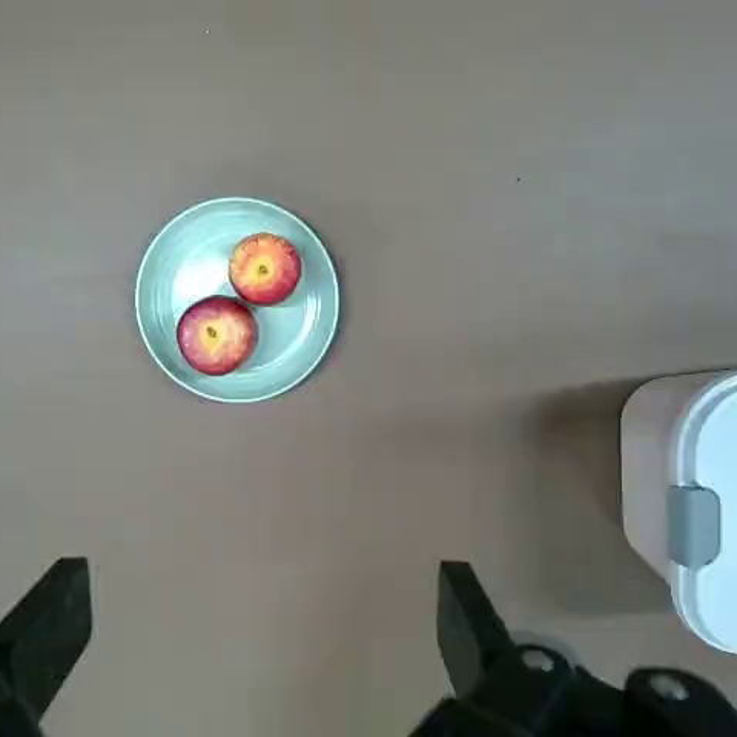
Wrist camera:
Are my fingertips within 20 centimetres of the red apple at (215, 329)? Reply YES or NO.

NO

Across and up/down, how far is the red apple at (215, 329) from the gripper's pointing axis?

7.4 centimetres to the left, 4.4 centimetres up

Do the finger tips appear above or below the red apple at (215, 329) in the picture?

below

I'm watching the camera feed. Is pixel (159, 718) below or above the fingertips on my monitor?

below

